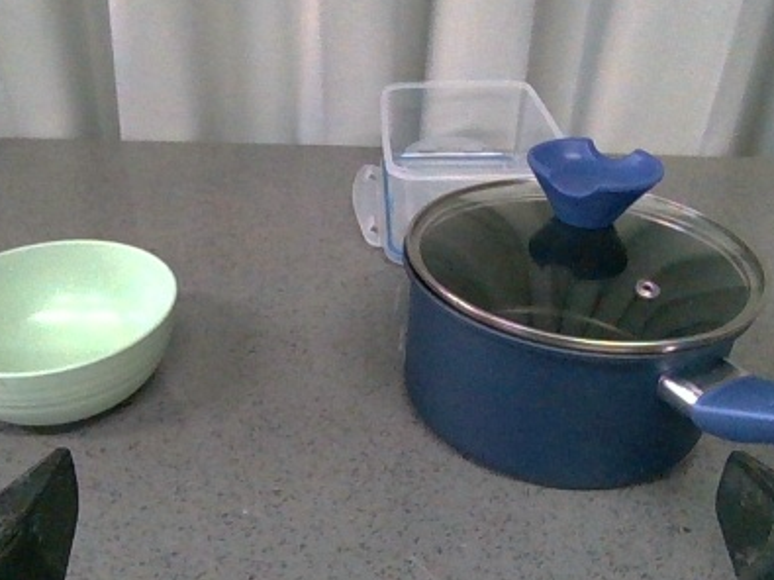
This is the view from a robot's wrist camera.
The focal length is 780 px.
1. So, are my fingers currently left of the long handle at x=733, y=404?
yes
2. To bring the long handle to the green bowl at x=46, y=334, should the robot move it toward the left or the right side of the image?
left
3. to bring the long handle to the green bowl at x=46, y=334, closer to camera or farther from camera?
farther
